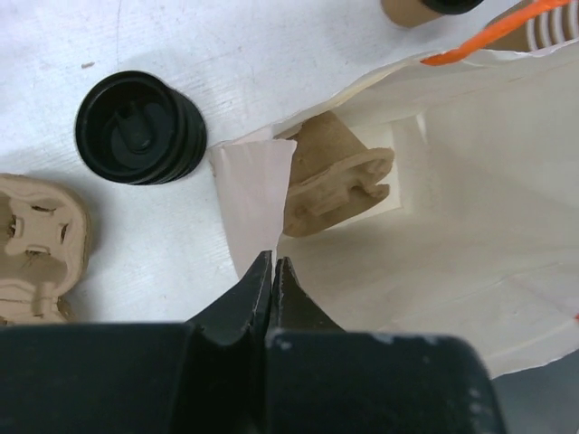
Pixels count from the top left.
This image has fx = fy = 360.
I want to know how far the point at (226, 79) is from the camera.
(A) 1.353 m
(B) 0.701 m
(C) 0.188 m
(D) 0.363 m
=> D
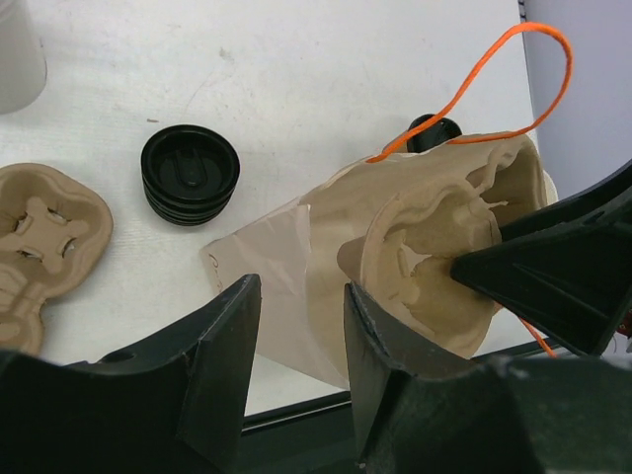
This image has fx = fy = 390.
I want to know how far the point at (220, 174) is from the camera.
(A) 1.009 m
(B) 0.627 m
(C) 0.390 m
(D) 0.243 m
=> C
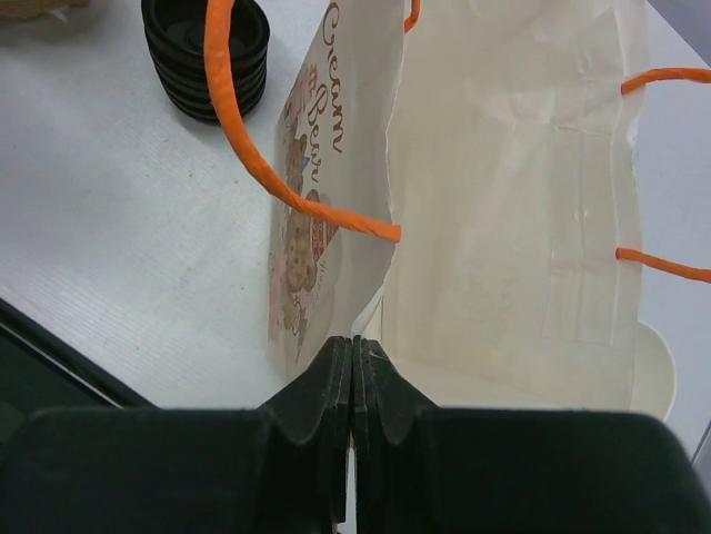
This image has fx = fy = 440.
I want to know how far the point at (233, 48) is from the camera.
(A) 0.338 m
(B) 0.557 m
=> A
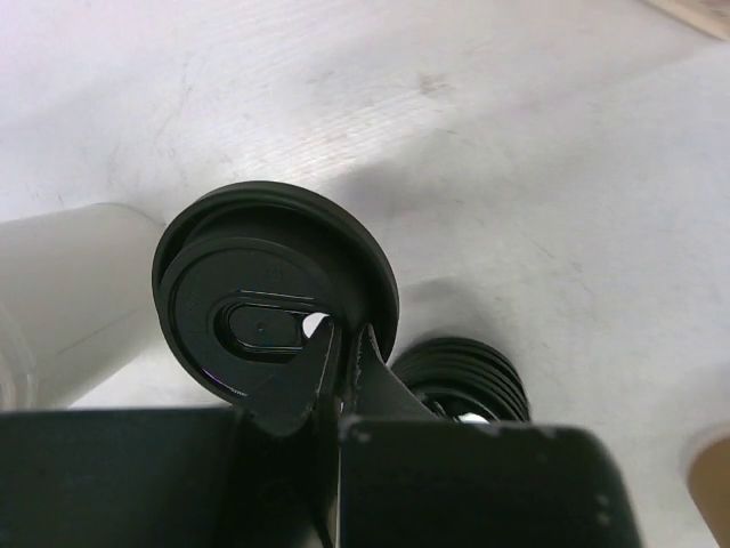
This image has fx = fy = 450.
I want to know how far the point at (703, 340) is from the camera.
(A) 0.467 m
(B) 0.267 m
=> B
